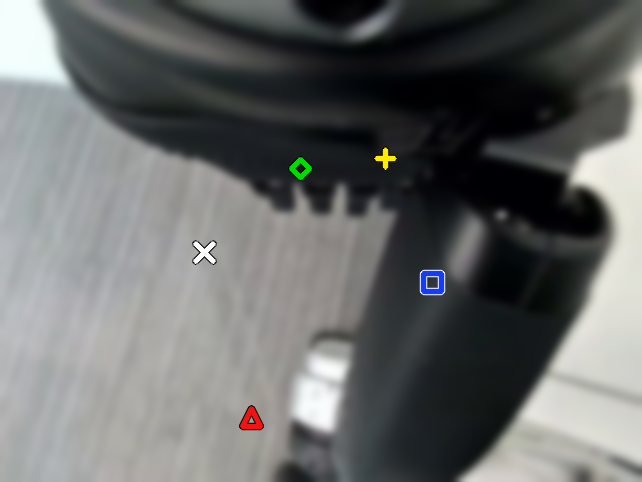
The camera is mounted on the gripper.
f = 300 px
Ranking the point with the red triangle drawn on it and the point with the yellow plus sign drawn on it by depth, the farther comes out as the point with the red triangle drawn on it.
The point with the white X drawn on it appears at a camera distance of 641 mm.
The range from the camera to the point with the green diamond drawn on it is 72 mm.
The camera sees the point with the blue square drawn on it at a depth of 53 mm.
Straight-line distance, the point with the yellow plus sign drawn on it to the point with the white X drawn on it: 646 mm.
